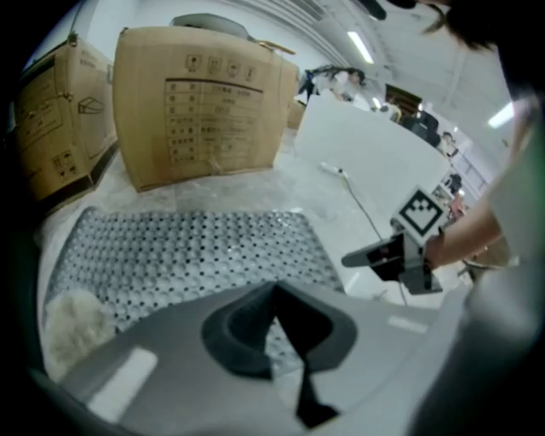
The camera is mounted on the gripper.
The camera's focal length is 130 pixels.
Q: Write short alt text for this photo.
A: A fisheye view from a gripper shows a grey mat and cardboard boxes on a table, with a person's arm at the right.
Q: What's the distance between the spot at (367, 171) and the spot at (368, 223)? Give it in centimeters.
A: 64 cm
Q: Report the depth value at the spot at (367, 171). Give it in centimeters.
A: 87 cm
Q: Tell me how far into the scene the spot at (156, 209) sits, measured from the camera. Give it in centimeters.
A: 27 cm
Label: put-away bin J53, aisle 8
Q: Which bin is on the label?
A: The label says bin J53.
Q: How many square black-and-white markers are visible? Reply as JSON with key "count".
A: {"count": 1}
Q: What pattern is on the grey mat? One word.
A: Dotted
